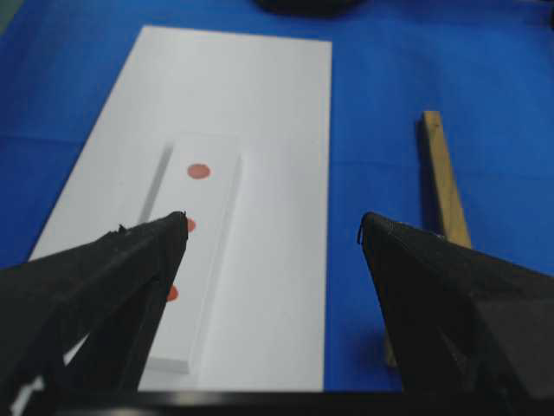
What is the true 3D distance from the point at [502, 198] to the handle at pixel [442, 178]? Somewhere around 5.7 cm.
Can you tell how far the handle at pixel [442, 178] is from the camera? That's 48.6 cm.
I want to know how far the point at [531, 341] is from the point at [189, 347]. Just about 29.3 cm.
